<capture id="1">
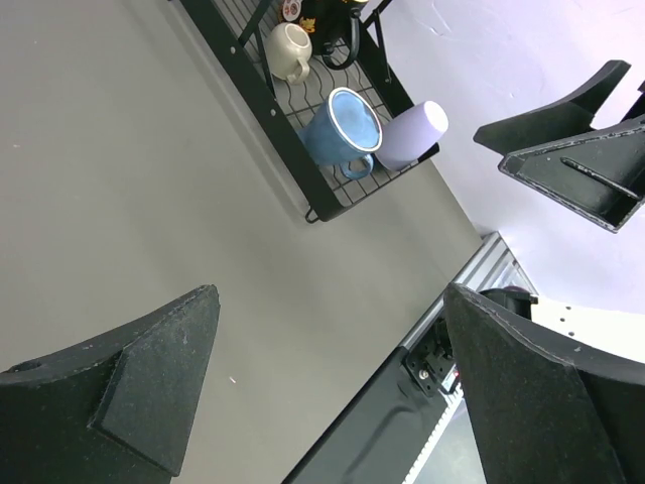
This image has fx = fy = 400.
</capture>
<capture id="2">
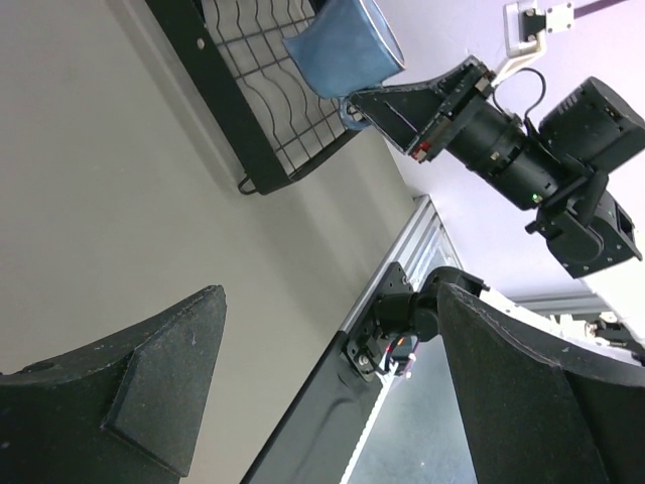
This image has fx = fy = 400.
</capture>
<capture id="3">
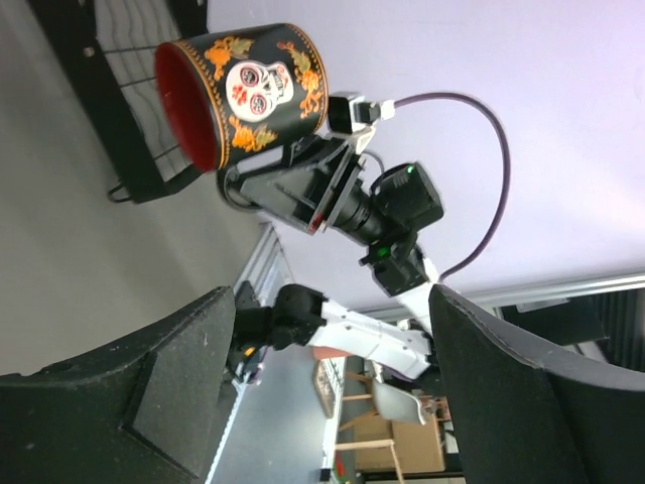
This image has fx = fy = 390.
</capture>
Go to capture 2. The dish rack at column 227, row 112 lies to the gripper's left.
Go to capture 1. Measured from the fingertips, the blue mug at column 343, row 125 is 15.5 in away.
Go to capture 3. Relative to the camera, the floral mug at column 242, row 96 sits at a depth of 11.2 in.
